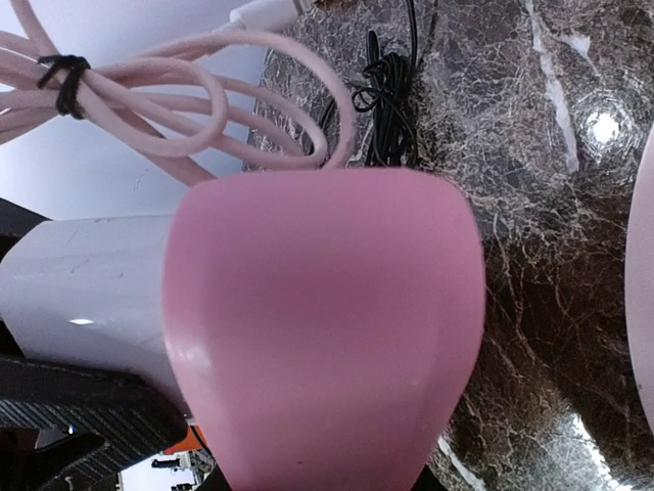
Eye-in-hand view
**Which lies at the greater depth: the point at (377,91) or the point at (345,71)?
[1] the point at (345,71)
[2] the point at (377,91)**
1

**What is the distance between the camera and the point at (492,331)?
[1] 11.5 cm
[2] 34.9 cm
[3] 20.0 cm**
1

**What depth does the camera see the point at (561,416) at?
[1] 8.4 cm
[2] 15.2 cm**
1

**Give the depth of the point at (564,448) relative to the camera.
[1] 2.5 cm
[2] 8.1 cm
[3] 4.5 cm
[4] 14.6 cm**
2

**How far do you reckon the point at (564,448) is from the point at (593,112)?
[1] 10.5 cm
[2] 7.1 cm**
1

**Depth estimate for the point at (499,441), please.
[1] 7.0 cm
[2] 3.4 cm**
1

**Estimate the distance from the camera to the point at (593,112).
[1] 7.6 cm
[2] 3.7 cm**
1

